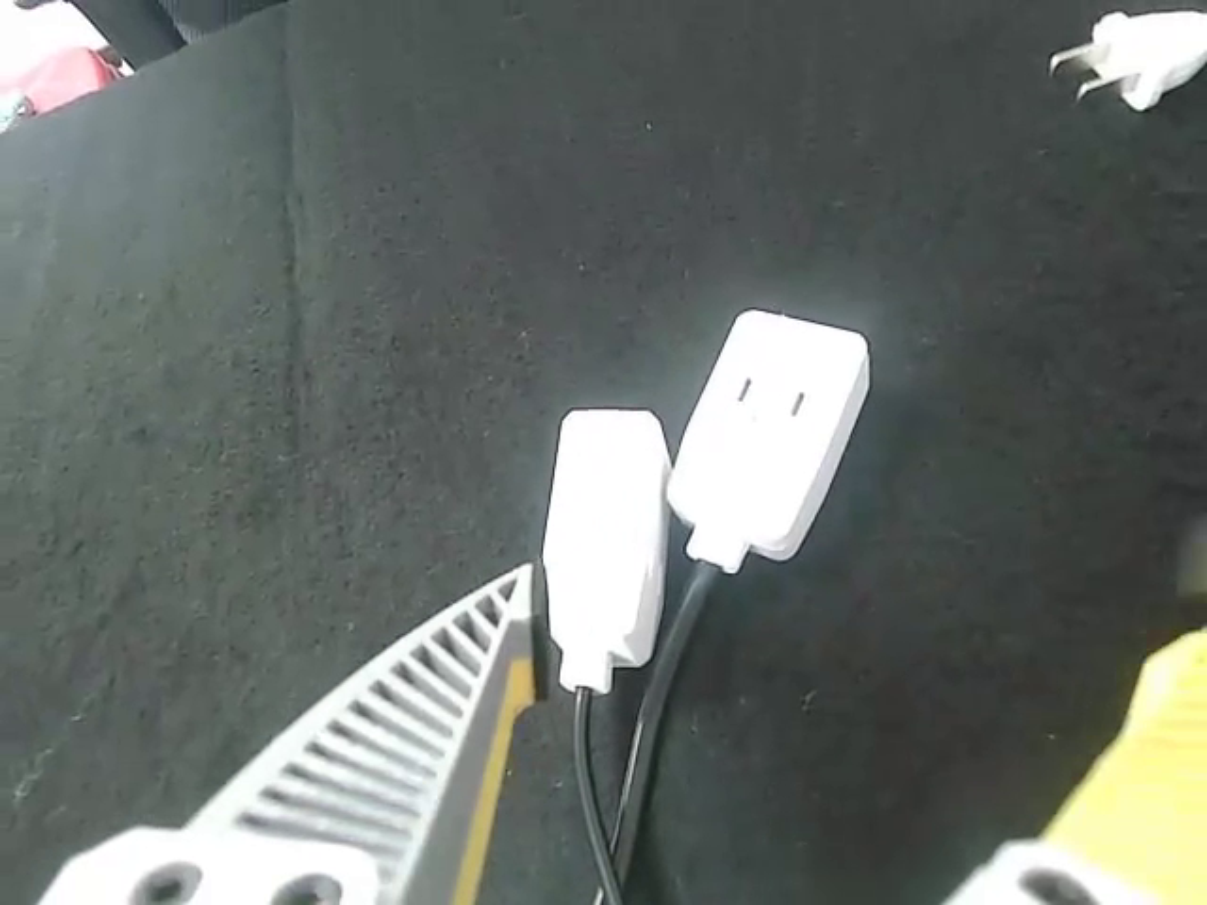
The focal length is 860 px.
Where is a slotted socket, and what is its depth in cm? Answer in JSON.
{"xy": [774, 428], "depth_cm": 18.3}
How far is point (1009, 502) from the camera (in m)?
0.182
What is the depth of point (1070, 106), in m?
0.229
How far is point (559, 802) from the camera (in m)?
0.178
